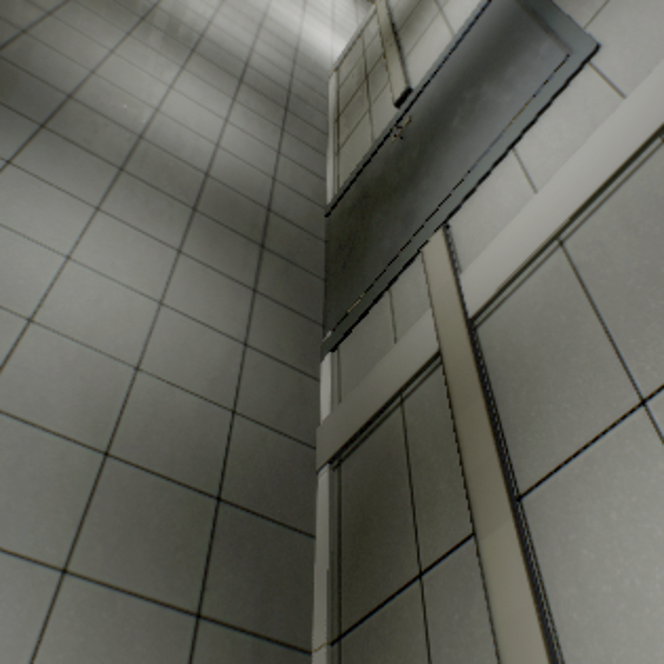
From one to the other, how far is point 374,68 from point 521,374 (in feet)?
15.6

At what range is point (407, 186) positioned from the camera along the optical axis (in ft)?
13.2

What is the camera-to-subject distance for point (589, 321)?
215 centimetres

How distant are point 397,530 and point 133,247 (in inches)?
82.4

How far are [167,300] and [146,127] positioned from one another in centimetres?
171

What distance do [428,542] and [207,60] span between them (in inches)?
202

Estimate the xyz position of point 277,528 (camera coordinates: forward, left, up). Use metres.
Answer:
(2.98, 0.23, -0.83)

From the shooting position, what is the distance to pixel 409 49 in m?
5.46

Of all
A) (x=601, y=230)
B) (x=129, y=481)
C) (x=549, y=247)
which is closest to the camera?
(x=601, y=230)

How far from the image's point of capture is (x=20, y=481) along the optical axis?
2.45 meters

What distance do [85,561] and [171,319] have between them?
1366mm

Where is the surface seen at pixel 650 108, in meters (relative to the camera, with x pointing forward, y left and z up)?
(2.29, -1.11, 0.79)

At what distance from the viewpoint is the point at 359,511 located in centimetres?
288

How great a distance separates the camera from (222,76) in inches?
236

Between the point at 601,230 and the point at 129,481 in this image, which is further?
the point at 129,481

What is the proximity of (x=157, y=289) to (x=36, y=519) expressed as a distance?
4.75 ft

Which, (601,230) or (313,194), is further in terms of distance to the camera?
(313,194)

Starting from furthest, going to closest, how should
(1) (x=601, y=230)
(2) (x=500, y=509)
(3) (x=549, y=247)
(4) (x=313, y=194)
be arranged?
(4) (x=313, y=194)
(3) (x=549, y=247)
(1) (x=601, y=230)
(2) (x=500, y=509)

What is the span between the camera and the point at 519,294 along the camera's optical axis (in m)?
2.55

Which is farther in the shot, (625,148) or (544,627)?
(625,148)

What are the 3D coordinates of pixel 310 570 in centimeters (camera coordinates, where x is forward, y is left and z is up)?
(294, 9, -99)

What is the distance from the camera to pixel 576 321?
2204 mm

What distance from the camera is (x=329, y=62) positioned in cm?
837
